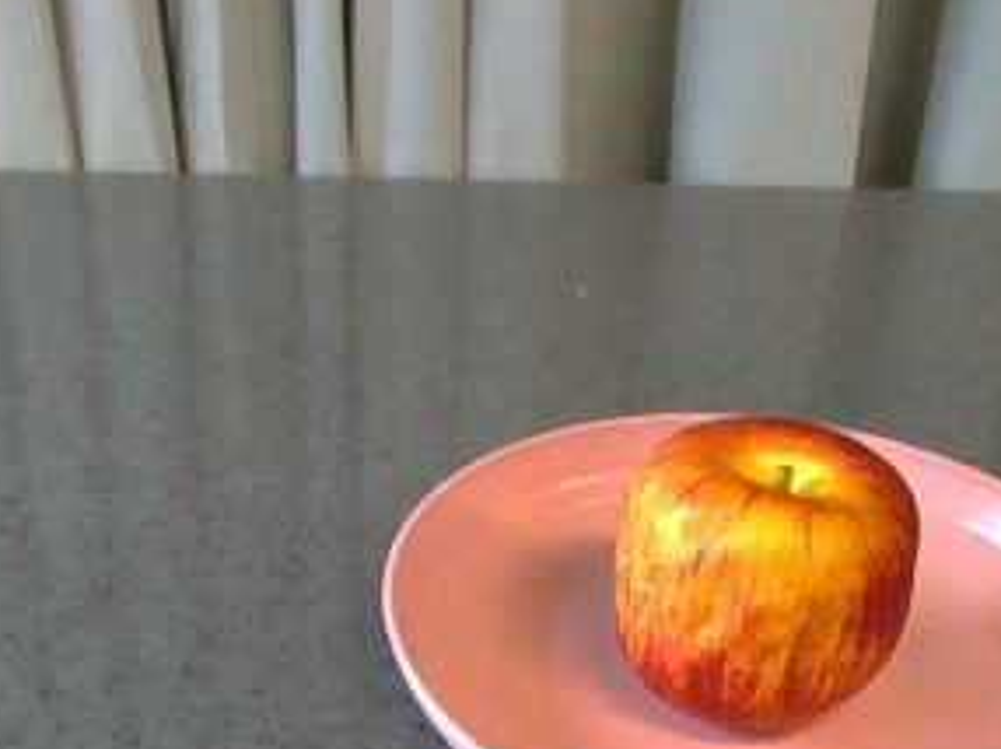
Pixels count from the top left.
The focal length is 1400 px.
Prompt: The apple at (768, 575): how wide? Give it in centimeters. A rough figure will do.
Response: Probably around 6 centimeters.

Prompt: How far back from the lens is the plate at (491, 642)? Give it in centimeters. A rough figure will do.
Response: The depth is 36 centimeters.

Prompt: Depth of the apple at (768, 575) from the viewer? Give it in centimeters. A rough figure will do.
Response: The depth is 30 centimeters.

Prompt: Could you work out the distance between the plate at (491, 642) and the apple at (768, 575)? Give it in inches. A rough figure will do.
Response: The distance is about 3 inches.

